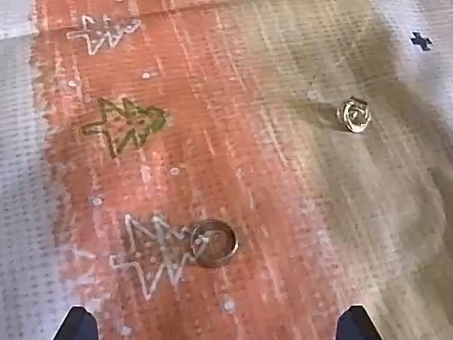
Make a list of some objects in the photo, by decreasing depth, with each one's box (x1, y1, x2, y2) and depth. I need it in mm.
silver ring: [339, 96, 372, 134]; 259 mm
silver ring: [190, 219, 239, 268]; 221 mm

